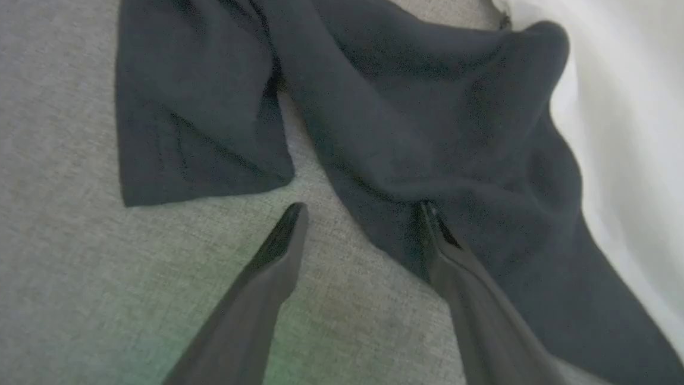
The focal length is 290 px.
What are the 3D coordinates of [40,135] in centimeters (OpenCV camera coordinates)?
(-11.0, -2.1, 10.5)

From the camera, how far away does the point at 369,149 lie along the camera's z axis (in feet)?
0.381

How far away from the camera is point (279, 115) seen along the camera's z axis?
0.124 metres

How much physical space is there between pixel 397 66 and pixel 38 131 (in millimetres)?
142

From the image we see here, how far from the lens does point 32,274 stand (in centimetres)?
9.3

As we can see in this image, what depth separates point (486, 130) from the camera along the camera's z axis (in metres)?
0.124

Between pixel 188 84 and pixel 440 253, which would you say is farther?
pixel 188 84

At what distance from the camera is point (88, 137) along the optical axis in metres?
0.107

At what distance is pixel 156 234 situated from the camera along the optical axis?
0.329ft

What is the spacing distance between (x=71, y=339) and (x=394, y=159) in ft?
0.409

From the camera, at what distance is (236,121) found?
0.362ft

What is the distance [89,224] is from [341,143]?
9.3 centimetres

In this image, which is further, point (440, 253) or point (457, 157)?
point (457, 157)

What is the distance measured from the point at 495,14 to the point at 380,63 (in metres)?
0.073

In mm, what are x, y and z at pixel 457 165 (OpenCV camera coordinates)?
(49, -11, 121)

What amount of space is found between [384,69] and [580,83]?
99 millimetres

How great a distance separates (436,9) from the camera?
0.456 feet

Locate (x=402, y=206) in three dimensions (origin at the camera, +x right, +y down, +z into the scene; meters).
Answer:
(0.025, 0.005, 0.118)

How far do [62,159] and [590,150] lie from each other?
215 mm

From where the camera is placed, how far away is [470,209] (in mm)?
118
